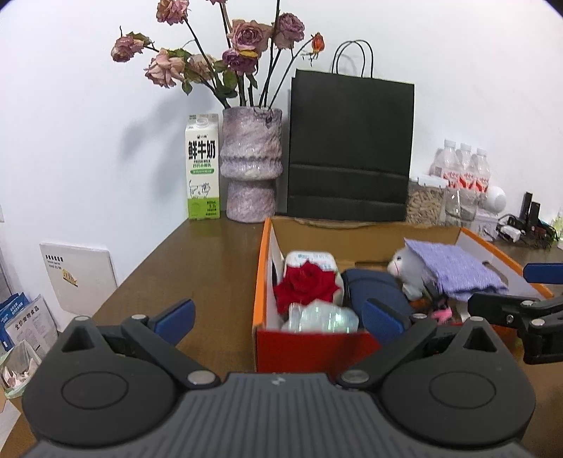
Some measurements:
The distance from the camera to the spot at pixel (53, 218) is 70.4 centimeters.
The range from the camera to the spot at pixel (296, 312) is 19.8 centimeters.
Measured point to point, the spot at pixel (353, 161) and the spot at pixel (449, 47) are 48.1 centimeters apart.
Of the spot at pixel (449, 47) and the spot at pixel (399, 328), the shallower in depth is the spot at pixel (399, 328).
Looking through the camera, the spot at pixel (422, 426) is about 3.8 centimeters away.
